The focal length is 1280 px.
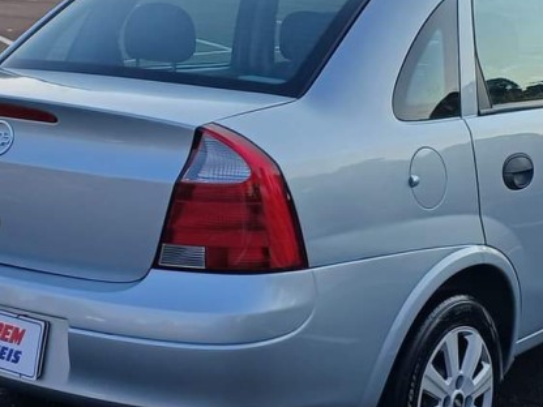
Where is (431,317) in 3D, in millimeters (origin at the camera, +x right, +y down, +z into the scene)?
(464, 332, 3694)

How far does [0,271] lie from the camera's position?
3.56 m

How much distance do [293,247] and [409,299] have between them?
474 millimetres

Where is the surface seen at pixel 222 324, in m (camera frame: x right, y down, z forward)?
(-0.12, 0.30, 3.20)

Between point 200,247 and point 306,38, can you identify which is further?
point 306,38

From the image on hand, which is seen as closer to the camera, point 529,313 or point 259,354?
point 259,354

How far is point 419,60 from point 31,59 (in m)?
1.32

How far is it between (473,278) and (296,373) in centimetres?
90

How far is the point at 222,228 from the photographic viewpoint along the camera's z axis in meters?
3.27

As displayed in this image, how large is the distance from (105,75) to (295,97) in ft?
2.34

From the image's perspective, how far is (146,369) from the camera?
129 inches

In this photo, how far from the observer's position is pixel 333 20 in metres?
3.89

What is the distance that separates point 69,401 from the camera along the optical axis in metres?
3.41

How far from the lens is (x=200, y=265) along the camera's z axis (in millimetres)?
3282

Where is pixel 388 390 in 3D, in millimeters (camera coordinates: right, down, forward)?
(332, 533, 3622)

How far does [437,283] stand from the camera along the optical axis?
368cm

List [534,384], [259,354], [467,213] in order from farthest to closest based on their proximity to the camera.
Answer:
[534,384] > [467,213] > [259,354]

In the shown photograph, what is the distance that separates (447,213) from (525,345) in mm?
796

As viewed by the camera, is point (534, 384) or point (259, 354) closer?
point (259, 354)

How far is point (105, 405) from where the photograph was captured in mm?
3368

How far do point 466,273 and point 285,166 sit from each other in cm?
88

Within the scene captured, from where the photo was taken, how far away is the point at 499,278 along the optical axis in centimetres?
407

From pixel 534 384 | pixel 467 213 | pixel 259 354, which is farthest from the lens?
pixel 534 384
